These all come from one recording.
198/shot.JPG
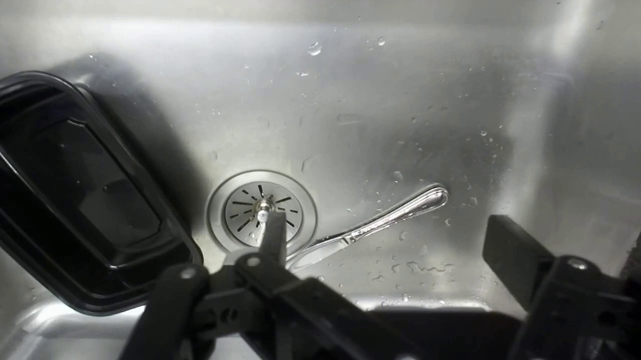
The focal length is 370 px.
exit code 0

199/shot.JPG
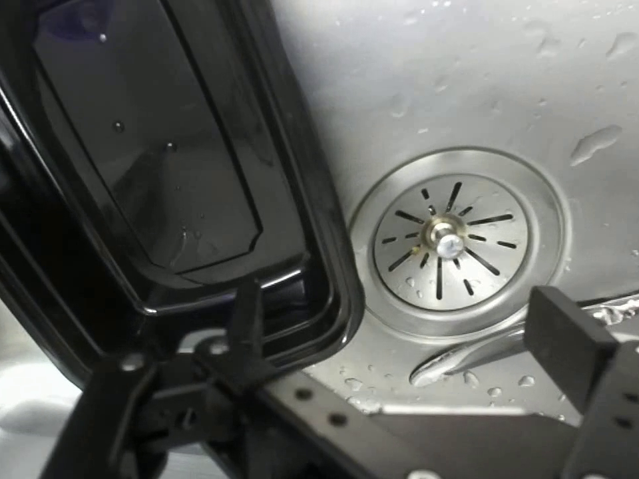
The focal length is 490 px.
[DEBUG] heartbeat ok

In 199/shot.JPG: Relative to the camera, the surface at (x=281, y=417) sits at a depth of 3.4 in.
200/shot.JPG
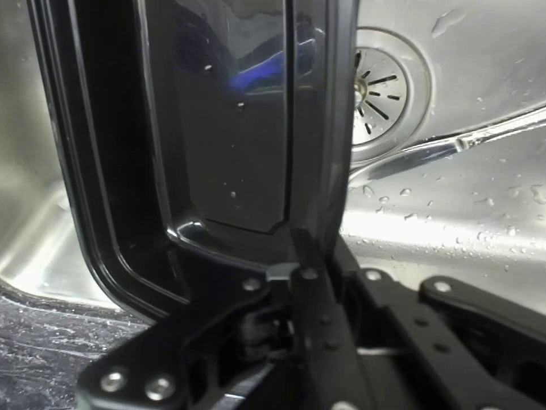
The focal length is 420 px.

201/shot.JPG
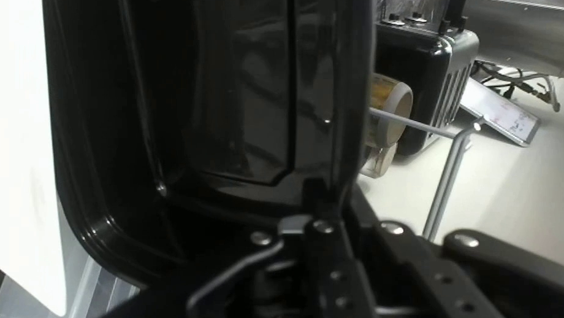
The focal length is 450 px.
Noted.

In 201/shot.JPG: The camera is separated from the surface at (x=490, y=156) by 45.8 in.
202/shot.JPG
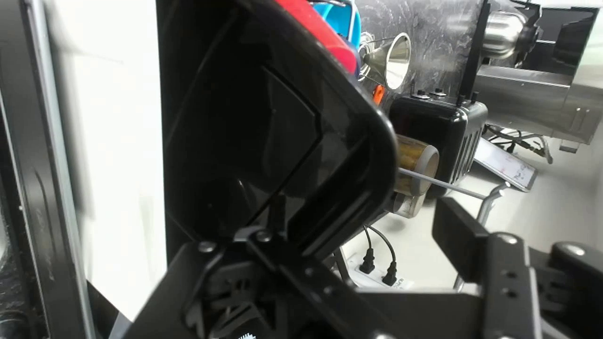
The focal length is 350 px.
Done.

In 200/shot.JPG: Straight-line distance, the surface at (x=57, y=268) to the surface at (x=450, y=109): 13.7 in.
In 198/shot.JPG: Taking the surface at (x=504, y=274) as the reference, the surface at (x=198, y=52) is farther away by 6.4 in.
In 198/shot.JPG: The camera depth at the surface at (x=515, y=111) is 13.1 in.
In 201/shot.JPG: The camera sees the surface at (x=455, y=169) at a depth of 12.5 in.
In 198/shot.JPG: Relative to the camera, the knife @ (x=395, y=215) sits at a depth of 15.2 in.
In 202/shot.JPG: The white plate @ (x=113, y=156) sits 6.9 in from the camera.
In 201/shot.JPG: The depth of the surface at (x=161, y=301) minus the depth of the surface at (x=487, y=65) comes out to -60.1 in.
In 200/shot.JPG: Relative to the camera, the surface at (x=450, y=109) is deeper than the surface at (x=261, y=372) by 8.3 in.
